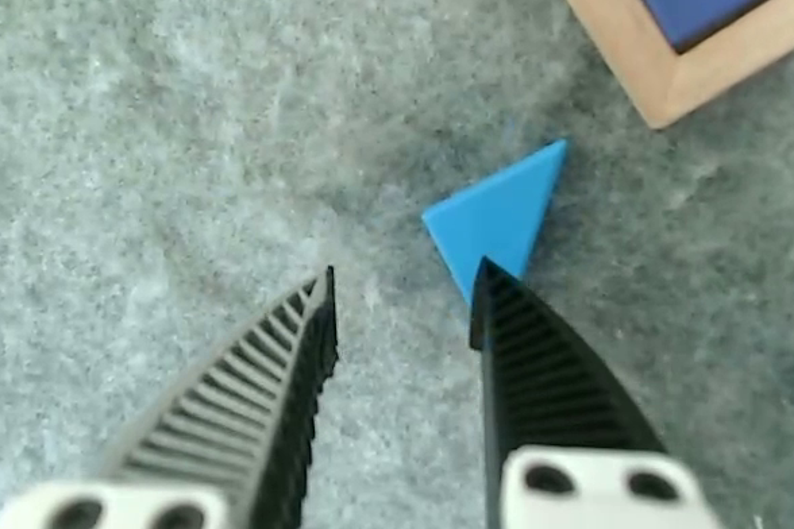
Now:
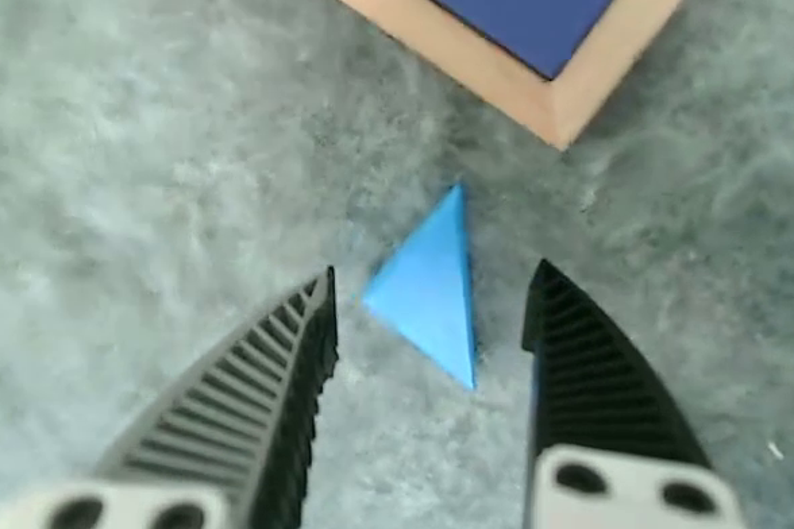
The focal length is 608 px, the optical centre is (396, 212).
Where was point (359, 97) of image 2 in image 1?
[499, 23]
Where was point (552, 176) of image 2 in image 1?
[651, 166]
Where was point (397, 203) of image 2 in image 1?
[491, 138]
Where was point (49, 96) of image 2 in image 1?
out of view
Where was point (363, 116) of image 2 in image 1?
[494, 44]
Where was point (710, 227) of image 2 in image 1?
[781, 272]
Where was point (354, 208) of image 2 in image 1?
[447, 129]
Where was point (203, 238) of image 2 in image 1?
[280, 103]
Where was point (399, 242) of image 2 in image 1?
[476, 178]
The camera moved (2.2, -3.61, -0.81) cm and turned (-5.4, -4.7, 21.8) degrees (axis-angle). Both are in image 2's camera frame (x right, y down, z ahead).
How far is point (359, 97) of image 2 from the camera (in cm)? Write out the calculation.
In image 1: (499, 23)
Lens distortion: small
Without the rotation = (499, 23) rotated by (5.4, 4.7, -21.8) degrees = (462, -80)
Shift in y = -80 - 97 = -177 px
Pixels from centre = -80 - 212 = -292 px
Depth = (focal length * move down - pixels from centre * move ahead) / shift = (608 * (-3.61) - (-292) * (-0.81)) / (-177) = (-2194.88 - 236.52) / (-177) = -2431.4 / (-177) = 13.7 cm
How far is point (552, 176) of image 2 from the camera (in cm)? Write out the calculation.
In image 1: (651, 166)
Lens distortion: small
Without the rotation = (651, 166) rotated by (5.4, 4.7, -21.8) degrees = (667, -1)
Shift in y = -1 - 176 = -177 px
Pixels from centre = -1 - 212 = -213 px
Depth = (focal length * move down - pixels from centre * move ahead) / shift = (608 * (-3.61) - (-213) * (-0.81)) / (-177) = (-2194.88 - 172.53) / (-177) = -2367.41 / (-177) = 13.4 cm
